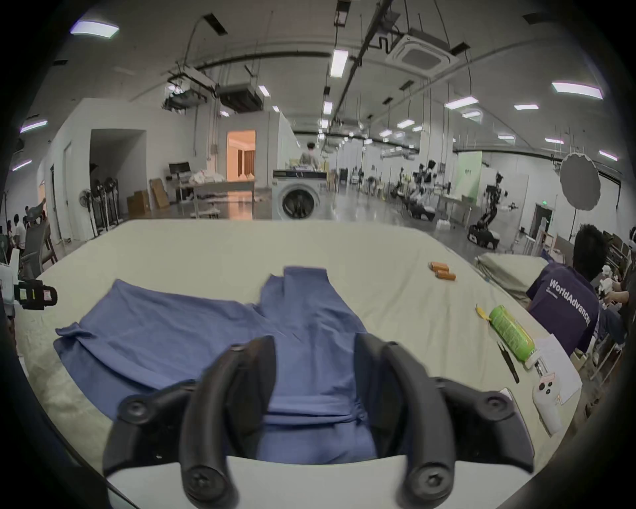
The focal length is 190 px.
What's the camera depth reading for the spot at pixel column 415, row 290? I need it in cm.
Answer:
44 cm
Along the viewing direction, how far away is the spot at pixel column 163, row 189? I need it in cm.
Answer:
409 cm
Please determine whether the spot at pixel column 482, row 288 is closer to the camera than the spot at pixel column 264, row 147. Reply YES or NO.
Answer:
YES
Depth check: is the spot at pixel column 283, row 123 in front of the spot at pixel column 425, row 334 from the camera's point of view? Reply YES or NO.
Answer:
NO
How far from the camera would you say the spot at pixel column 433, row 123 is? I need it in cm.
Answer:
480 cm
